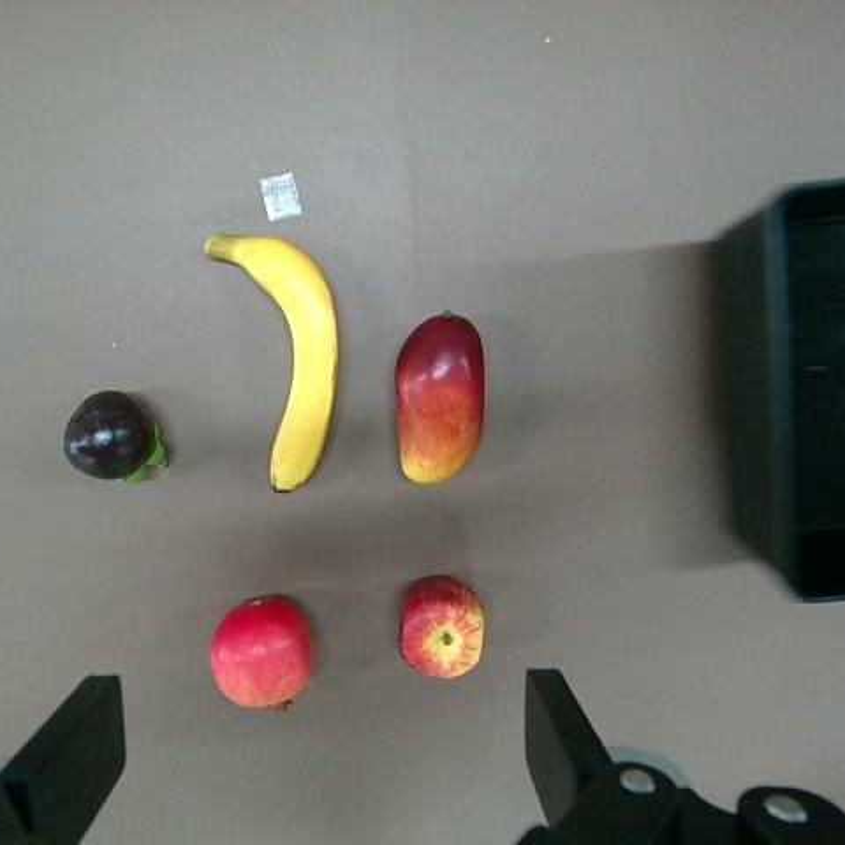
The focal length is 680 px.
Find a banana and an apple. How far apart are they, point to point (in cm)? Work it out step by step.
Banana: pixel (301, 358), depth: about 47.6 cm
Apple: pixel (442, 624), depth: about 49.1 cm
Difference across the image: about 21.4 cm
Depth difference = 49.1 - 47.6 = 1.5 cm
Total distance = sqrt(difference across the image^2 + depth difference^2) = sqrt(21.4^2 + 1.5^2) = 21.5 cm
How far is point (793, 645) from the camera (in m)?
0.57
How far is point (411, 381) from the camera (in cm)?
46.9
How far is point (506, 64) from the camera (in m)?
0.47
